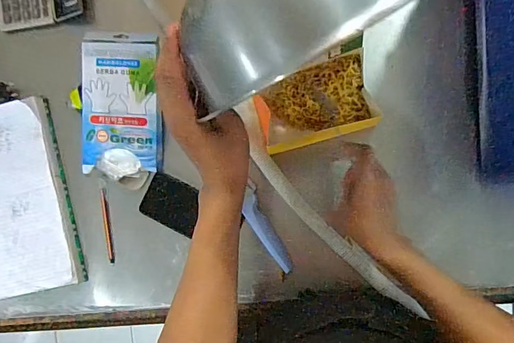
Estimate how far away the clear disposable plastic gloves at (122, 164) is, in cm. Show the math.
Edges: (96, 165), (142, 165)
Actual size across the line of sight ≈ 7.3 cm
Size in pixels = 142 − 96 = 46 px
Focal length ≈ 420 px
Distance from the camera = focal length × actual size ÷ size in pixels = 420 × 7.3 ÷ 46 = 66.7 cm
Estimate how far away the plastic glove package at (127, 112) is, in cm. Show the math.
Edges: (90, 34), (90, 173)
Actual size across the line of sight ≈ 21.5 cm
Size in pixels = 173 − 34 = 139 px
Distance from the camera = focal length × actual size ÷ size in pixels = 420 × 21.5 ÷ 139 = 65.0 cm
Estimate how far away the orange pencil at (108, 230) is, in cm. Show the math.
Edges: (102, 187), (112, 263)
Actual size across the line of sight ≈ 12.7 cm
Size in pixels = √((112 − 102)² + (263 − 187)²) = 77 px
Distance from the camera = focal length × actual size ÷ size in pixels = 420 × 12.7 ÷ 77 = 69.3 cm
